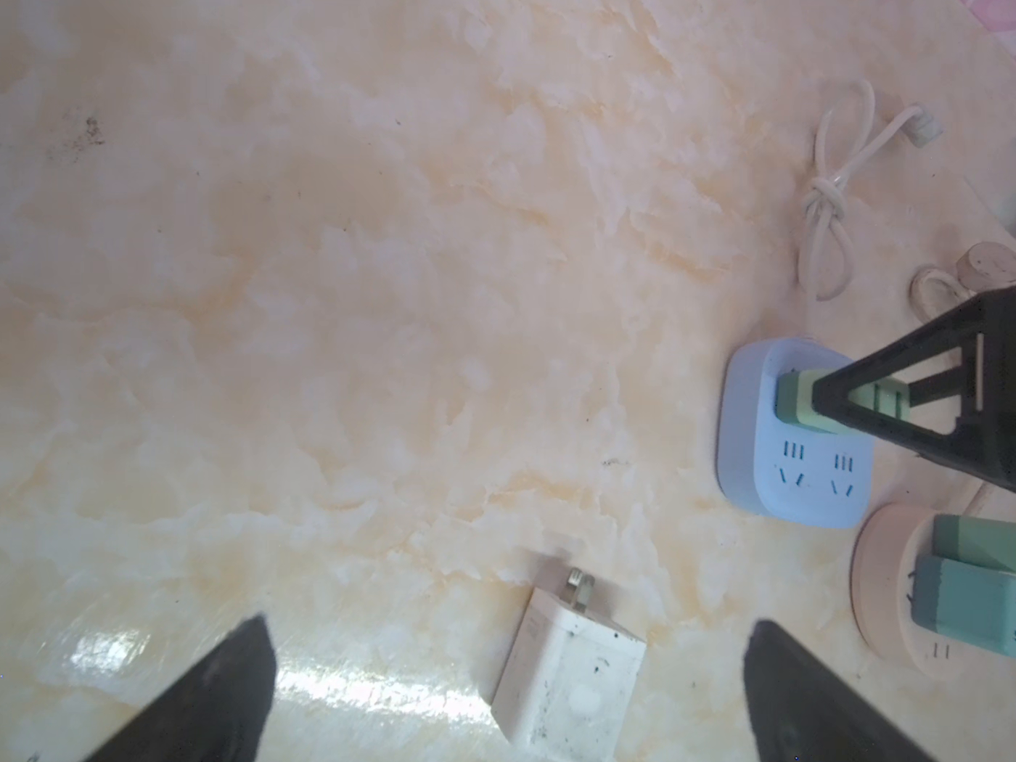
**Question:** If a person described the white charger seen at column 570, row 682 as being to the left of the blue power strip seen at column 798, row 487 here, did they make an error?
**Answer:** no

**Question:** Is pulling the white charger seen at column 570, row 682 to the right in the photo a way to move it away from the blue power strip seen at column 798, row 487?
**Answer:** no

